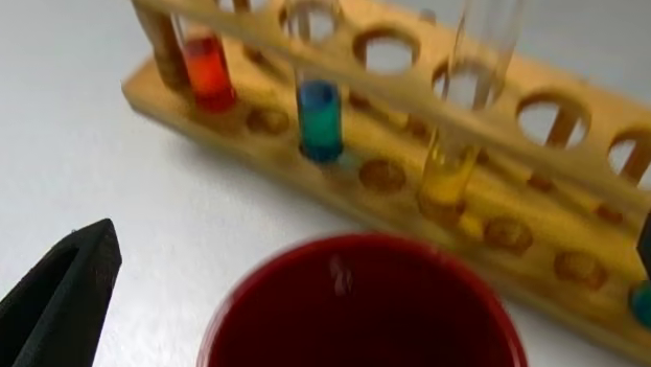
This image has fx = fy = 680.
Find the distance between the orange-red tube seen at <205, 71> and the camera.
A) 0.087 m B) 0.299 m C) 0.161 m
B
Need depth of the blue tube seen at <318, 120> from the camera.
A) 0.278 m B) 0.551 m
A
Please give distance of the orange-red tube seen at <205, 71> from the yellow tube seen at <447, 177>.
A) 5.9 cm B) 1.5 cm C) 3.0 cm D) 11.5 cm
D
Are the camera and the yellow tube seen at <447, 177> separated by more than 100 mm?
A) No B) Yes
B
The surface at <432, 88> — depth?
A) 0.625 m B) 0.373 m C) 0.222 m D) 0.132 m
C
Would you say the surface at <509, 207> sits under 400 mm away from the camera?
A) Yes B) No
A
